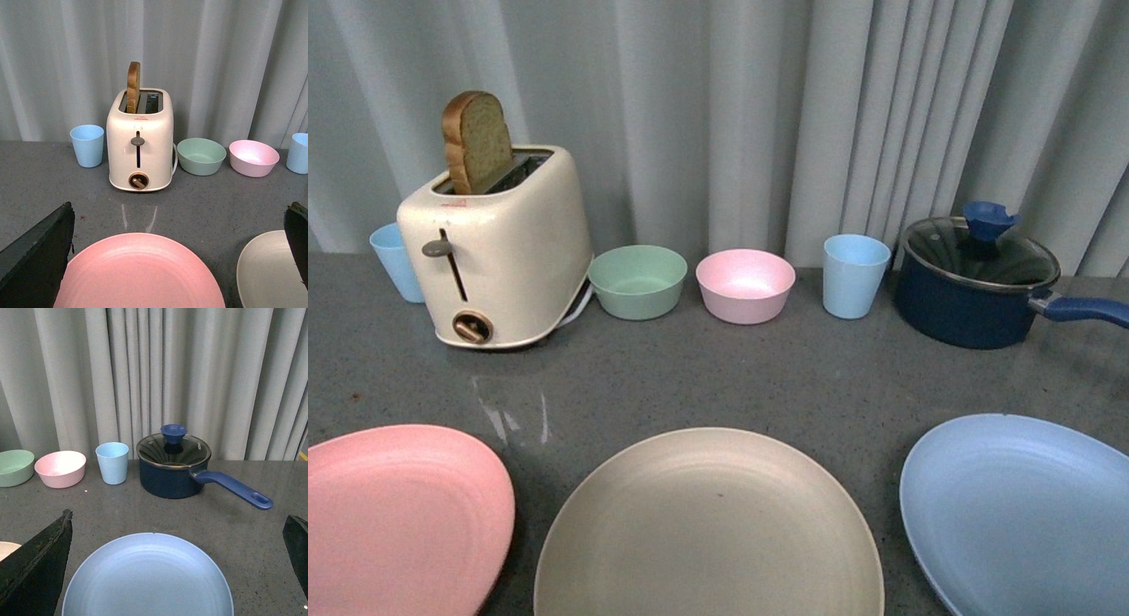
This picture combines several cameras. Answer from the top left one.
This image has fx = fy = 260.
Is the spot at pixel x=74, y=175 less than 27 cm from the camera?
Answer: Nope.
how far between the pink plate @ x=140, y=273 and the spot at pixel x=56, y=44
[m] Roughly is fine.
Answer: The Euclidean distance from the pink plate @ x=140, y=273 to the spot at pixel x=56, y=44 measures 0.52 m.
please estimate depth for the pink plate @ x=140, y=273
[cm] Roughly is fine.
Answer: Along the camera's viewing axis, the pink plate @ x=140, y=273 is 38 cm out.
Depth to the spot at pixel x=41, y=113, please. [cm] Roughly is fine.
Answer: In camera coordinates, the spot at pixel x=41, y=113 has a depth of 70 cm.
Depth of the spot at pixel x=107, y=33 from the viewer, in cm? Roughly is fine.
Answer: The spot at pixel x=107, y=33 has a depth from the camera of 61 cm.
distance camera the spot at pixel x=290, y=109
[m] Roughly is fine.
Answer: The range from the camera to the spot at pixel x=290, y=109 is 0.66 m.
